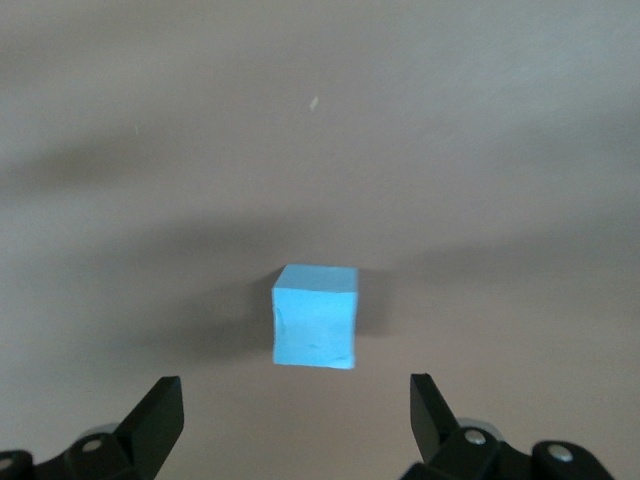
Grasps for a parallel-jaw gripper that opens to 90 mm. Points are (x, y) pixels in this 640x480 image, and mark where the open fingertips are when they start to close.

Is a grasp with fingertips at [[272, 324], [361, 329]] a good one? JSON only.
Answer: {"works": true}

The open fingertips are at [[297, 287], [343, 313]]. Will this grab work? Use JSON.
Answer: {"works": false, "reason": "too_narrow"}

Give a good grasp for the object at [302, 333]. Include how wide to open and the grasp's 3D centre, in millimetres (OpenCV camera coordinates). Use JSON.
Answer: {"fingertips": [[267, 309], [366, 315]], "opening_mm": 77, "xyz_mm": [-5, 54, 299]}

